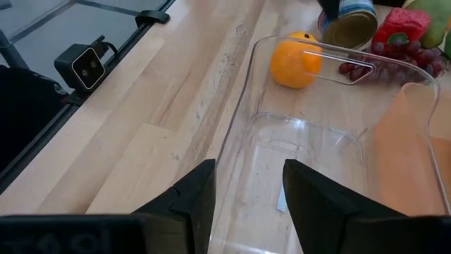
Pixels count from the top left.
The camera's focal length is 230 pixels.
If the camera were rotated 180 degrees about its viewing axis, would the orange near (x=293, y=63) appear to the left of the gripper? yes
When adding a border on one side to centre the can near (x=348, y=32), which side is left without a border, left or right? left
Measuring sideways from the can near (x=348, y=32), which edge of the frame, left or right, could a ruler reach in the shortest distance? right
